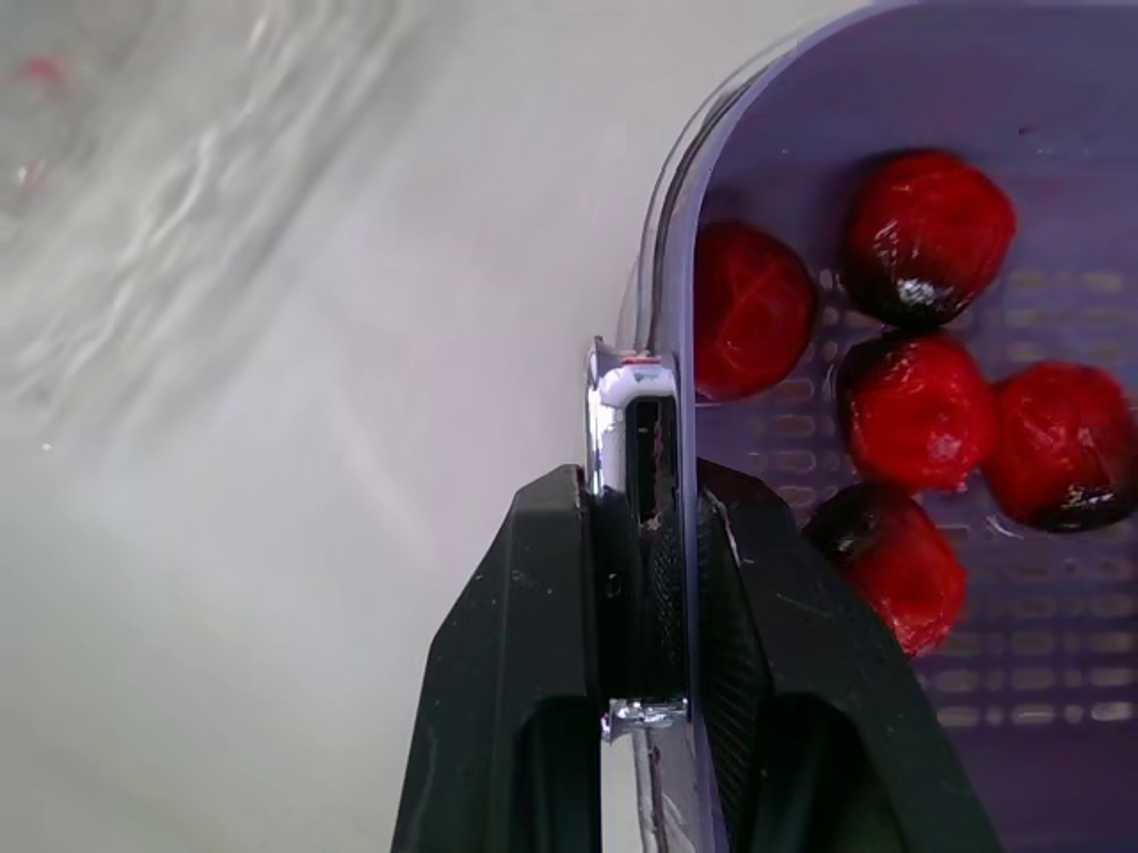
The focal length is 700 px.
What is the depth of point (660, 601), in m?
0.078
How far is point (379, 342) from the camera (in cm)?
16.7
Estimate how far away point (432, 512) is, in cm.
16.6
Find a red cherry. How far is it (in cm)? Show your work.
Position in the image: (756, 301)
Edge pixels: (756, 231), (756, 391)
Span in the image = 391 - 231 = 160 px
Real span: about 2.8 cm
Depth = focal length * real span / span in the image = 700 * 2.8 / 160 = 12.2 cm
